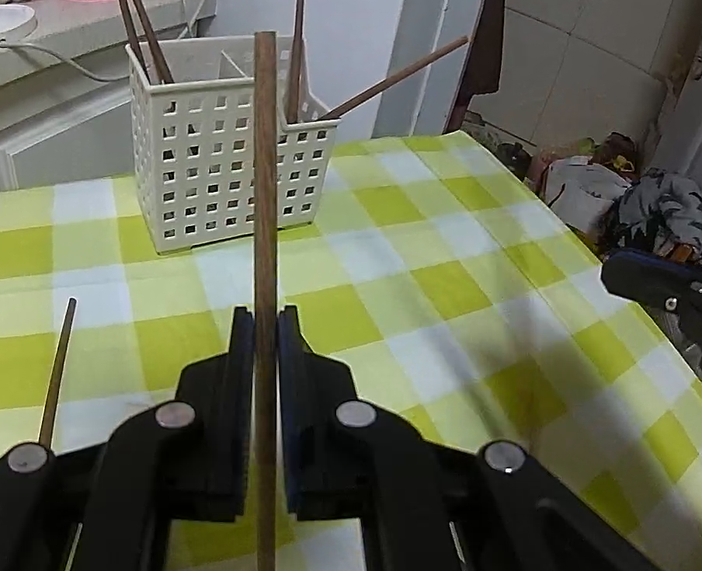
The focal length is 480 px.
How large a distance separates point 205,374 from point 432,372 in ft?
0.87

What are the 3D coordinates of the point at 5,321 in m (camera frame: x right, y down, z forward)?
(-0.237, 0.035, 0.272)

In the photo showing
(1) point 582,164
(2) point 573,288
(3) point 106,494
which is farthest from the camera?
(1) point 582,164

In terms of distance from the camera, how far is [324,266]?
0.39 m

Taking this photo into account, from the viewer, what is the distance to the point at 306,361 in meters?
0.10

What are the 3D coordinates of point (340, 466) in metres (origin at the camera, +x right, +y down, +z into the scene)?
(-0.001, 0.032, 0.080)

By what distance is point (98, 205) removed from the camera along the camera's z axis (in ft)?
1.22

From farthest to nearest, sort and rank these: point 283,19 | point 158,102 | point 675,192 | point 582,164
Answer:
point 582,164 > point 675,192 > point 283,19 > point 158,102

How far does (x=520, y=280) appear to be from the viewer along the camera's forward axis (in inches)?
17.05

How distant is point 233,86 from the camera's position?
0.28m

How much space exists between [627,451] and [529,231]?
0.26m

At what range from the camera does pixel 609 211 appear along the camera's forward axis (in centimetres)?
136.9

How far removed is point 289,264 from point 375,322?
0.275 feet

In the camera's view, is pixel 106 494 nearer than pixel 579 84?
Yes

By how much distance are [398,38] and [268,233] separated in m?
0.52

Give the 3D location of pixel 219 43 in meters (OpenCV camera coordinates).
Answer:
(-0.097, -0.184, 0.321)

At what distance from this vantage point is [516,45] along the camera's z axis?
199.4 centimetres

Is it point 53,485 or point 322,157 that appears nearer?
point 53,485

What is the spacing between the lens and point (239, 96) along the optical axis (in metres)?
0.28

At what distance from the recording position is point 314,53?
593 mm

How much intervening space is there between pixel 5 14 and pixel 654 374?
0.79 metres

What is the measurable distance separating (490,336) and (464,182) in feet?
0.73

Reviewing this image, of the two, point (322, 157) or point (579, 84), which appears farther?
point (579, 84)
